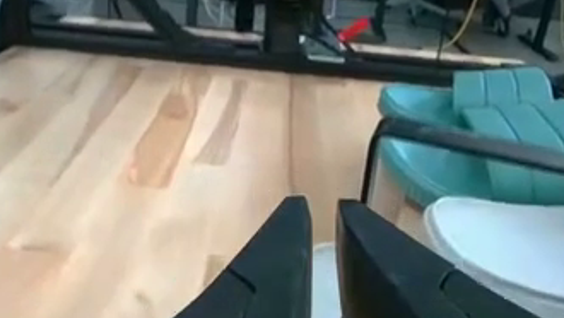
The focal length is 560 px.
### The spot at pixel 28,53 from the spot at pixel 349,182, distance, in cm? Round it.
Approximately 48 cm.

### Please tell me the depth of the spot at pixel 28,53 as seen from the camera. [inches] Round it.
Approximately 28 in.

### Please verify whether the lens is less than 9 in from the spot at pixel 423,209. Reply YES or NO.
NO.

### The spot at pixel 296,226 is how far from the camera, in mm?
Approximately 91 mm.

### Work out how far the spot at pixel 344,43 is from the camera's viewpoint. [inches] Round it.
Approximately 31 in.

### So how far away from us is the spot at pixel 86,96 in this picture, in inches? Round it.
Approximately 24 in.

